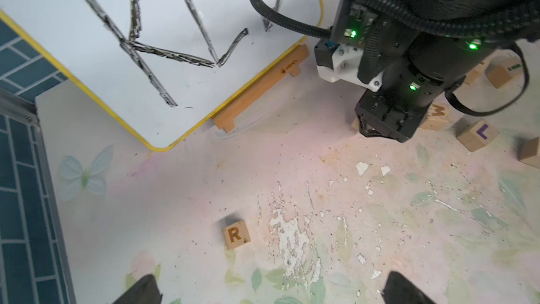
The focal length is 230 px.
Still short of the wood block at (x=481, y=133) after the jaws advance 45 centimetres straight ahead? Write 1 for yes and 0 for no.
=> 0
Based on this wrist cam shot, is the wood block at (x=481, y=133) left of where the TCP is now? Write 1 for yes and 0 for no.
=> 0
